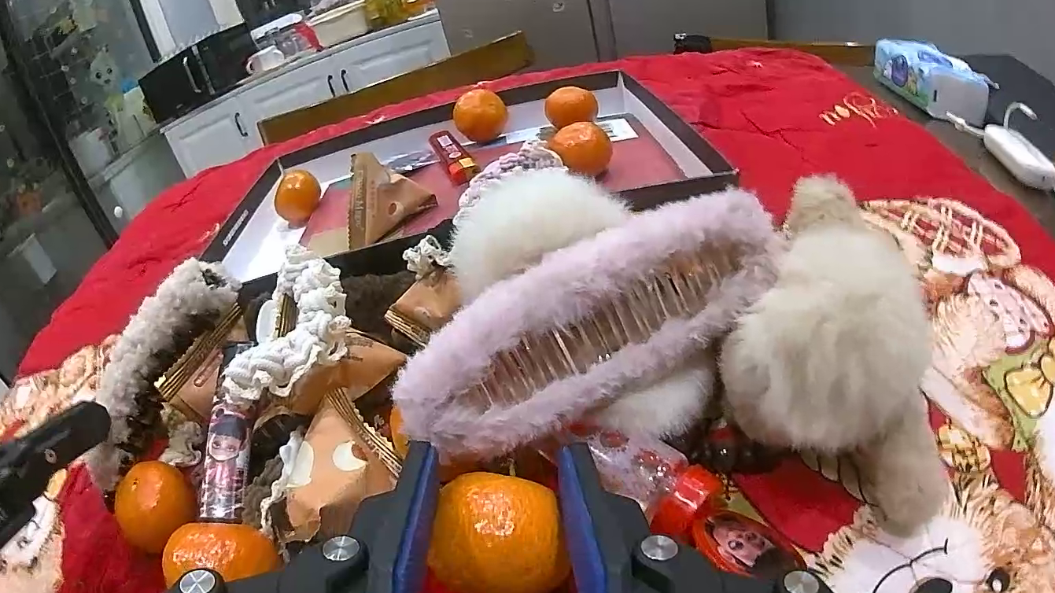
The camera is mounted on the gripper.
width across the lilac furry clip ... 1.7 in
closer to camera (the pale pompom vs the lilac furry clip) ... the pale pompom
